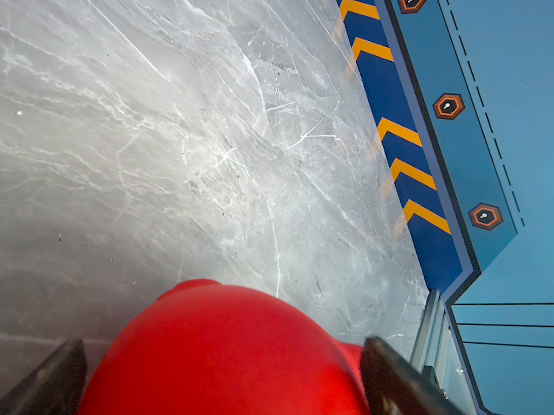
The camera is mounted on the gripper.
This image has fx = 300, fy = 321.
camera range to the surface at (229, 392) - 72mm
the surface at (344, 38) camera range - 510mm
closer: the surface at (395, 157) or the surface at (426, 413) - the surface at (426, 413)
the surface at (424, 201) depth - 652mm
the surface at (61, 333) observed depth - 107mm
